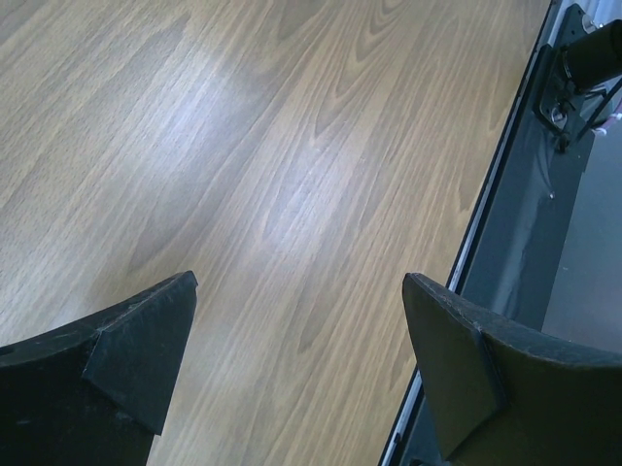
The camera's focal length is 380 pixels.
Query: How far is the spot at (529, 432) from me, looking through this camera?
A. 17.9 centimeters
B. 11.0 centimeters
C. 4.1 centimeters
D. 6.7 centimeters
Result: D
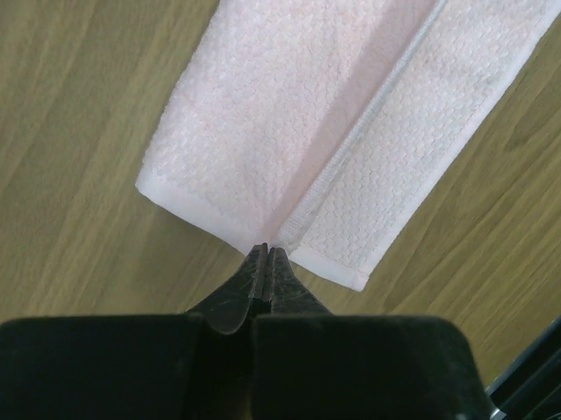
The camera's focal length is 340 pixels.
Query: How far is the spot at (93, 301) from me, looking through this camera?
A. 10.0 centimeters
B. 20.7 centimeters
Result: B
